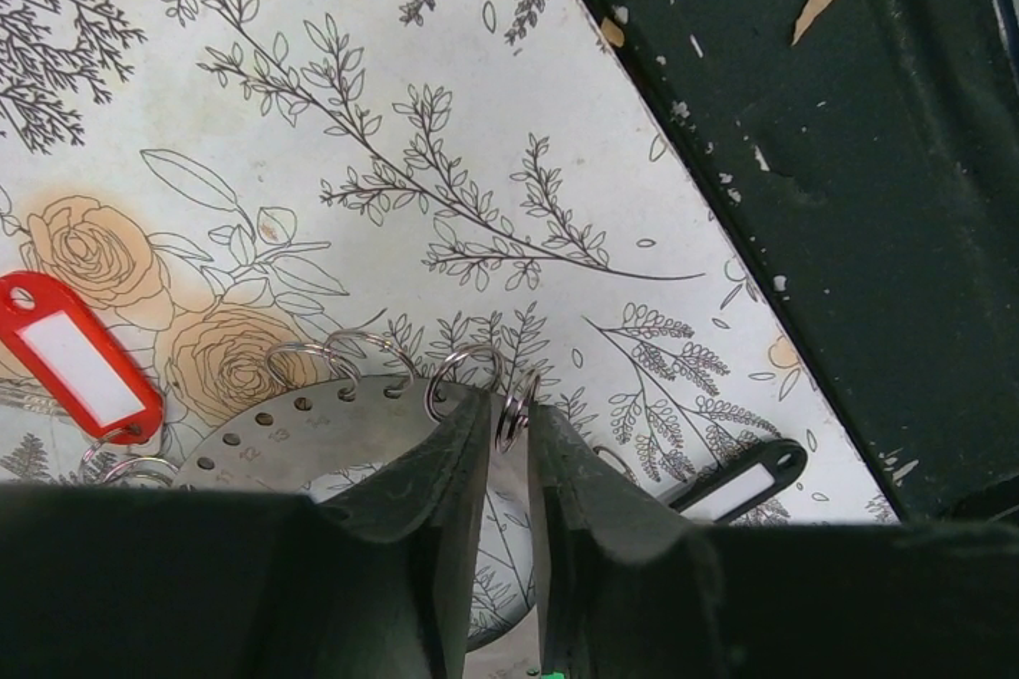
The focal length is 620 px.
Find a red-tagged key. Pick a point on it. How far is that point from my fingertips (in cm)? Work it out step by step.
Where the fingertips would meet: at (504, 419), depth ≈ 14.9 cm
Red-tagged key: at (48, 328), depth ≈ 14.2 cm
Forward = object depth - fingertip depth = 14.2 - 14.9 = -0.7 cm
Right of the fingertips ≈ -10.6 cm
Down from the fingertips ≈ -2.2 cm
Straight-line distance = √(forward² + right² + down²) = √((-0.7)² + (-10.6)² + (-2.2)²) = 10.8 cm
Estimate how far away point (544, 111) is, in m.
0.126
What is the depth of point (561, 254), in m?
0.142
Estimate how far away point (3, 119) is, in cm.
12.2
